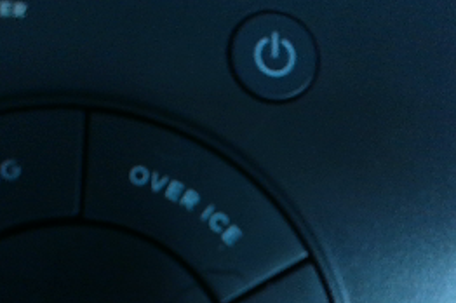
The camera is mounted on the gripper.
Ignore everything else; how wide is the power button, in inches? Digits only.
Answer: 0.5
